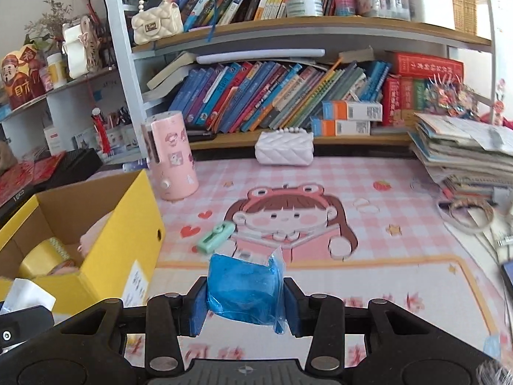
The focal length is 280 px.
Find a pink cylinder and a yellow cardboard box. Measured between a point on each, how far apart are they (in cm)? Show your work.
Pink cylinder: at (168, 149), depth ≈ 47.9 cm
Yellow cardboard box: at (64, 212), depth ≈ 41.3 cm
Offset across the image ≈ 21.4 cm
Depth offset = 47.9 - 41.3 = 6.6 cm
Straight-line distance = √(offset across the image² + depth offset²) = √(21.4² + 6.6²) = 22.4 cm
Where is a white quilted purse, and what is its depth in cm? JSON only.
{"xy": [156, 23], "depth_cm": 50.6}
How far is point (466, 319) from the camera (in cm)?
22.1
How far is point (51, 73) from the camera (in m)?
0.669
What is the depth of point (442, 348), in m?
0.052
